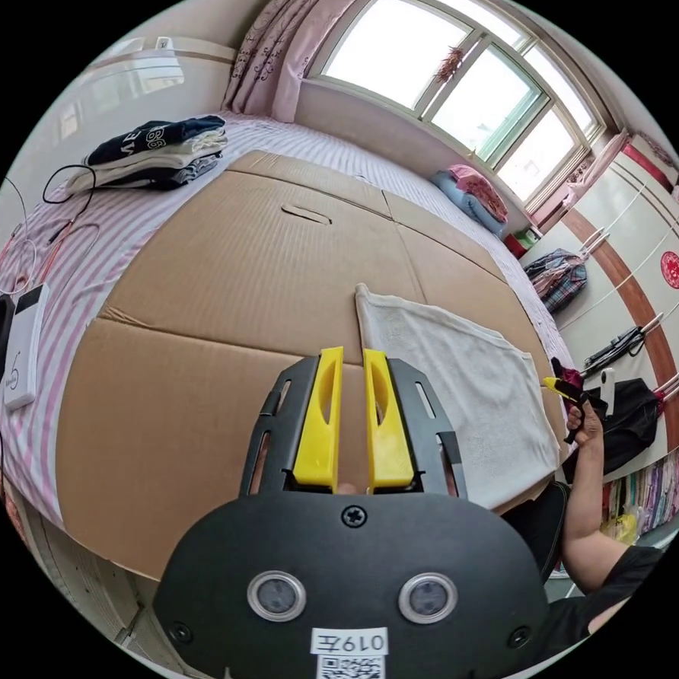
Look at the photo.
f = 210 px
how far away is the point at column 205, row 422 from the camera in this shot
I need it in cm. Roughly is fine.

Its depth is about 23 centimeters.

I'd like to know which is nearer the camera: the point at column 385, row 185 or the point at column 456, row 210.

the point at column 385, row 185

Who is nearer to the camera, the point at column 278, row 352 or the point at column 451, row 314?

The point at column 278, row 352 is nearer the lens.

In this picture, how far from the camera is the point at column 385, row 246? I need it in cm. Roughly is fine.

Estimated at 66 centimeters.

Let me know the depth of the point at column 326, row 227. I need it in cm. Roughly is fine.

58 centimeters.

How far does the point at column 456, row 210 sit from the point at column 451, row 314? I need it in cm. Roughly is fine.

It's about 193 centimeters.

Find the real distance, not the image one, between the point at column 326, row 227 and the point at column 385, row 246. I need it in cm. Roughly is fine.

Roughly 20 centimeters in a straight line.

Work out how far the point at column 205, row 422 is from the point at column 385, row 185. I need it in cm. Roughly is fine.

Around 157 centimeters.

